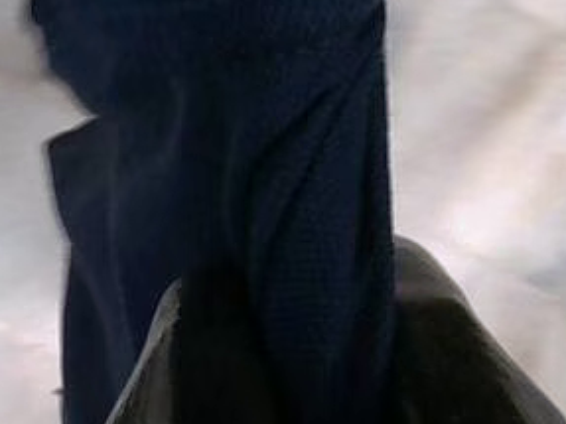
> Which is farther away in this picture, the spot at pixel x=332, y=99 or the spot at pixel x=474, y=237? Answer in a sentence.
Of the spot at pixel x=332, y=99 and the spot at pixel x=474, y=237, the camera is farther from the spot at pixel x=474, y=237.
> The spot at pixel x=286, y=223 or the spot at pixel x=507, y=58: which one is nearer the camera? Answer in a sentence.
Comparing the spot at pixel x=286, y=223 and the spot at pixel x=507, y=58, the smaller distance from the camera belongs to the spot at pixel x=286, y=223.
> what depth is the spot at pixel x=320, y=245 at
Answer in a sentence.
The spot at pixel x=320, y=245 is at a depth of 0.066 meters.
> Depth of the spot at pixel x=322, y=166 from the viewer? Answer in a sentence.
Seen from the camera, the spot at pixel x=322, y=166 lies at a depth of 0.067 meters.
> How much is the distance from the spot at pixel x=286, y=223 to the spot at pixel x=320, y=245? Answer in a sentence.
The direct distance between the spot at pixel x=286, y=223 and the spot at pixel x=320, y=245 works out to 0.003 meters.
> How far does the spot at pixel x=430, y=16 lie from the point of view of this shot? Answer in a sentence.
The spot at pixel x=430, y=16 sits 0.957 meters from the camera.
